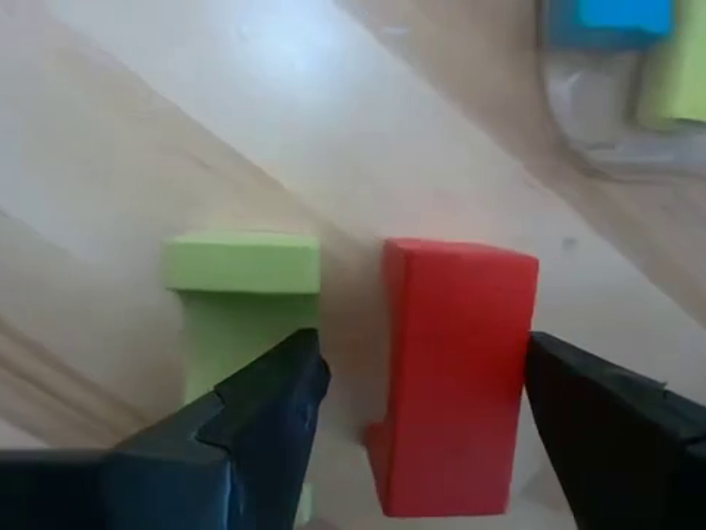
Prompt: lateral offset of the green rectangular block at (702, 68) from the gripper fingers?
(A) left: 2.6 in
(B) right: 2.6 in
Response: (B) right: 2.6 in

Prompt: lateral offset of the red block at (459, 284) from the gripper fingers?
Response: Right: 0.2 in.

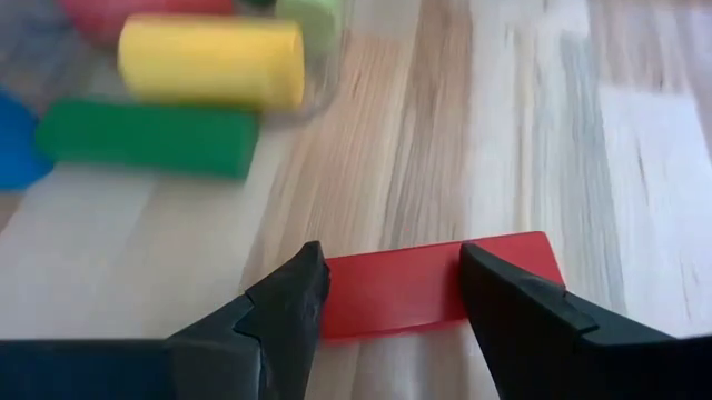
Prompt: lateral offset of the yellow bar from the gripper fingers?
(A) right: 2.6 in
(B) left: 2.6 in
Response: (B) left: 2.6 in

